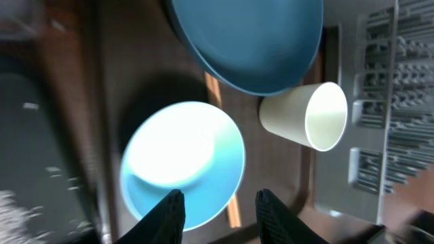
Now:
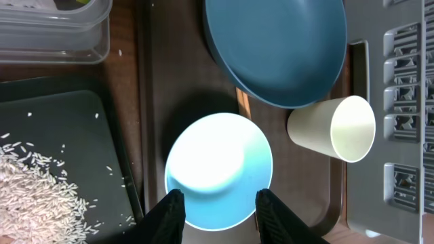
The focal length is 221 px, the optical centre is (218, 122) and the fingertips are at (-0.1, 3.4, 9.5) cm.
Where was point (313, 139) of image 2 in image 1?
[287, 128]
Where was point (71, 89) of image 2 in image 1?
out of view
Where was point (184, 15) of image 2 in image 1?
out of view
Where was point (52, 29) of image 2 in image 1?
out of view
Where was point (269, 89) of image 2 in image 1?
[241, 74]
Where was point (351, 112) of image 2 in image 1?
[326, 100]
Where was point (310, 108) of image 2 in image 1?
[283, 94]
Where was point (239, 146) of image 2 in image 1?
[208, 137]
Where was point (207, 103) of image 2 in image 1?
[172, 89]
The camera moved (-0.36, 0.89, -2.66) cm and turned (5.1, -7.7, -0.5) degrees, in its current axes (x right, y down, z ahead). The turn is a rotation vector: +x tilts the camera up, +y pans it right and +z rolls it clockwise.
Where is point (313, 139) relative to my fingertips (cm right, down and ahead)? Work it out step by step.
In image 1: (287, 128)
Lens distortion: small
With the camera's turn undone = (287, 128) rotated by (-5.1, 7.7, 0.5) degrees = (322, 149)
Disparity in y = 149 − 139 = 10 px
Pixels from centre = 149 − 122 = 27 px
Depth = (focal length × move down − pixels from centre × move ahead) / disparity = (221 × 0.89 − 27 × (-2.66)) / 10 = (196.69 − (-71.82)) / 10 = 268.51 / 10 = 26.9 cm
Right of the camera = (x − centre x) × depth / focal length = (313 − 218) × 26.9 / 221 = 11.6 cm
Down from the camera = (y − centre y) × depth / focal length = (139 − 122) × 26.9 / 221 = 2.1 cm
From the fingertips = (right, down, depth) − fingertips = (11.6, 2.1, 26.9) − (-0.1, 3.4, 9.5) = (11.7, -1.3, 17.4) cm
Is that point where the fingertips would close? no
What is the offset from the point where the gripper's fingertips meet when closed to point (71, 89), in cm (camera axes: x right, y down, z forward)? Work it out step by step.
In image 1: out of view, so can't triangulate
Depth ≈ 20.7 cm
Right of the camera ≈ -14.0 cm
Down from the camera ≈ -3.1 cm
From the fingertips = (right, down, depth) − fingertips = (-14.0, -3.1, 20.7) − (-0.1, 3.4, 9.5) = (-13.9, -6.5, 11.2) cm
Is that point where the fingertips would close? no
